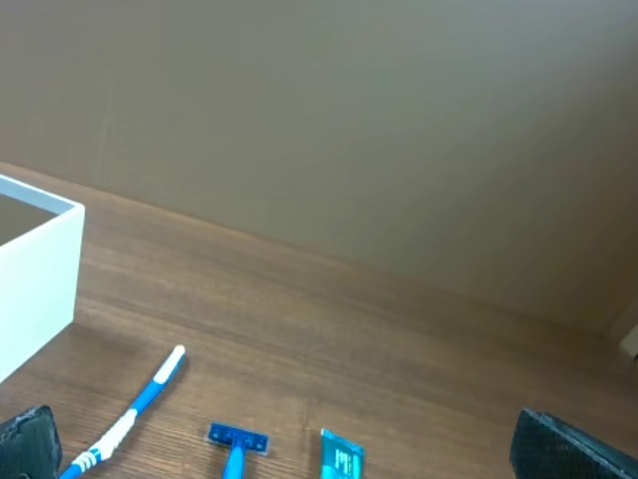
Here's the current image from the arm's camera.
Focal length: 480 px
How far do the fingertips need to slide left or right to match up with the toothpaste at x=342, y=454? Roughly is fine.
Right: 3 centimeters
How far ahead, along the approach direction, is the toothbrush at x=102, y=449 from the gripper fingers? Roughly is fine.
13 centimeters
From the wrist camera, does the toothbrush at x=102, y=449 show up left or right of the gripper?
Left
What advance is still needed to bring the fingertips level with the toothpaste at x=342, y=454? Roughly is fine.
17 centimeters
